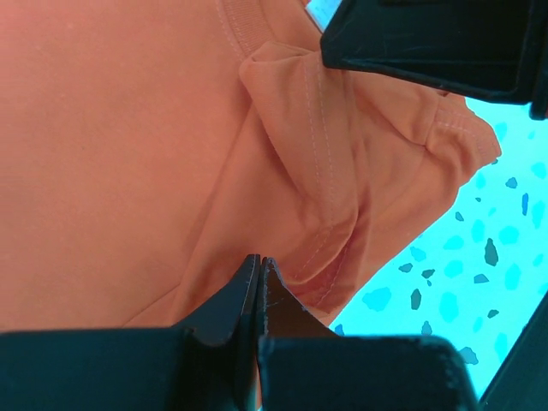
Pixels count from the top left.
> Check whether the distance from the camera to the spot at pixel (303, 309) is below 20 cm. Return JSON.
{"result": true}
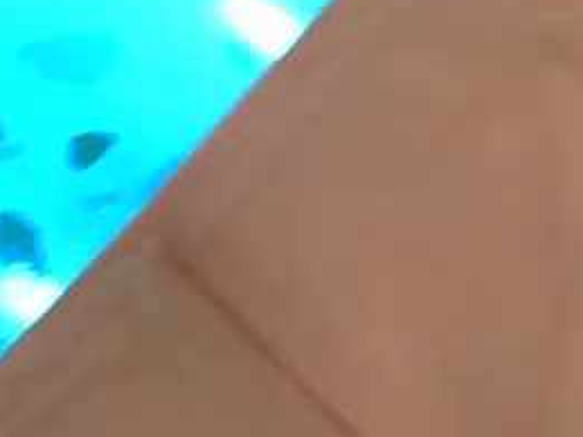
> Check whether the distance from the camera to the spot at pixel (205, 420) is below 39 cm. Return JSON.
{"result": true}
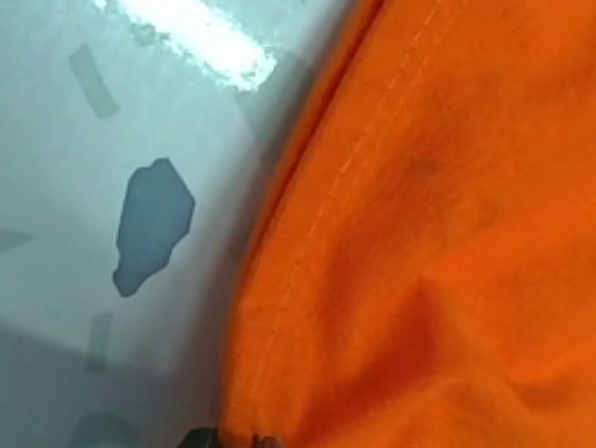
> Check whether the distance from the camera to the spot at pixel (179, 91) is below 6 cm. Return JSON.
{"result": false}
